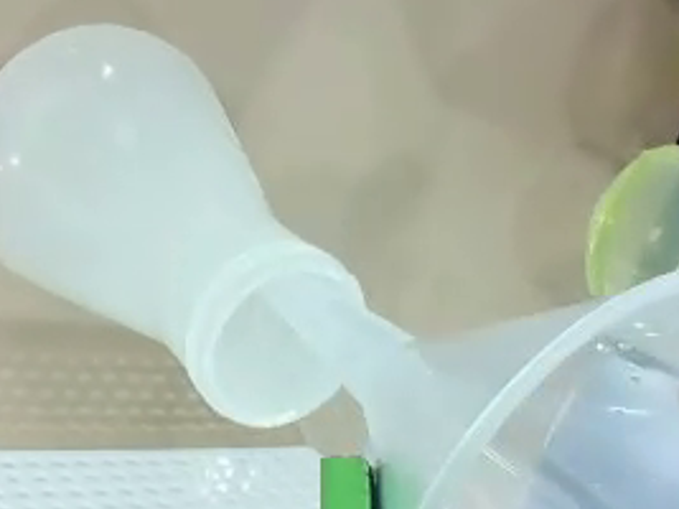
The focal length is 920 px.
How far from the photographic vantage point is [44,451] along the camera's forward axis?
0.390 metres

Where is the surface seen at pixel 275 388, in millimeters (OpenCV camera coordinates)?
(-16, 33, 226)

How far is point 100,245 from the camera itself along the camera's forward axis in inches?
10.27

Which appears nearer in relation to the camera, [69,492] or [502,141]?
[69,492]

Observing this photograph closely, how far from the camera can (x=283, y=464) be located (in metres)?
0.449

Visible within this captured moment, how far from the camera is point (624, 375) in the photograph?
0.536 feet

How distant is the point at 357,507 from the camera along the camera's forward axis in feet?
0.427

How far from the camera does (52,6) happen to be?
1.057 ft

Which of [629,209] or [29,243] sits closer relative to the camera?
[29,243]

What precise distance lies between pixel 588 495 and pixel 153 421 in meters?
0.283

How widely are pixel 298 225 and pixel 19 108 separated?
148 millimetres

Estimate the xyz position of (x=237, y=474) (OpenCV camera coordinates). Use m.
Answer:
(-0.048, 0.104, 0.423)

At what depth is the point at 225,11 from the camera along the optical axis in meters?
0.360

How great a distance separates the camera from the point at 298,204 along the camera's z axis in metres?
0.414

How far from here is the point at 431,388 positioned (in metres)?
0.137

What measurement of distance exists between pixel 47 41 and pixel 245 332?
0.169 metres

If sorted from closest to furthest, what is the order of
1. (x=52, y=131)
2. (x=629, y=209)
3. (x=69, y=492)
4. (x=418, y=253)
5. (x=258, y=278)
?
(x=258, y=278), (x=52, y=131), (x=69, y=492), (x=629, y=209), (x=418, y=253)

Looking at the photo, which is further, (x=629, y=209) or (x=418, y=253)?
(x=418, y=253)

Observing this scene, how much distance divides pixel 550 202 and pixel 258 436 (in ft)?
0.676

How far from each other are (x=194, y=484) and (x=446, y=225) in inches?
7.15

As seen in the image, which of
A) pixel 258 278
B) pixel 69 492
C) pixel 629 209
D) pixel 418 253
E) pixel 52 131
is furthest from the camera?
pixel 418 253

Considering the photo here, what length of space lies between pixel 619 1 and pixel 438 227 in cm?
16.3

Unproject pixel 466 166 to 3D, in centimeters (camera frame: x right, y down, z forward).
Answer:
(6.4, -4.5, 46.0)
